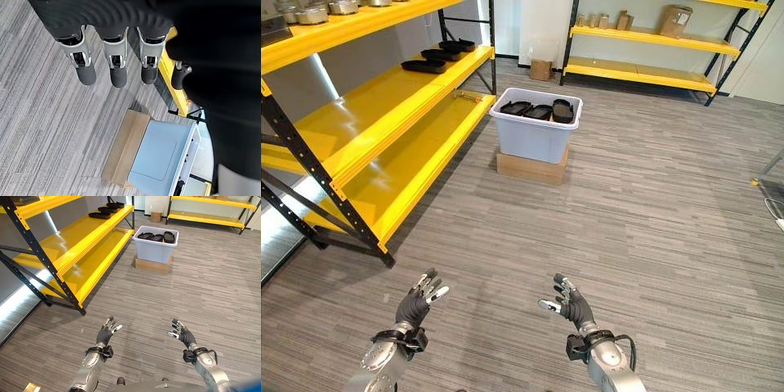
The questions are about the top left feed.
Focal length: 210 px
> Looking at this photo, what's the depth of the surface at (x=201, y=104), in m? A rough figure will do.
Depth: 0.07 meters.
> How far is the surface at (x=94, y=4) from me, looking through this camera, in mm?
Around 85 millimeters.
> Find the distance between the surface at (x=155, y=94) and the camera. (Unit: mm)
It's 1195 millimeters away.
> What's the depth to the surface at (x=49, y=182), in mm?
About 682 millimeters from the camera.
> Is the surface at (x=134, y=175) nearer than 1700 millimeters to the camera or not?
yes
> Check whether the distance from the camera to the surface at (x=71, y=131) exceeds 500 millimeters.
yes
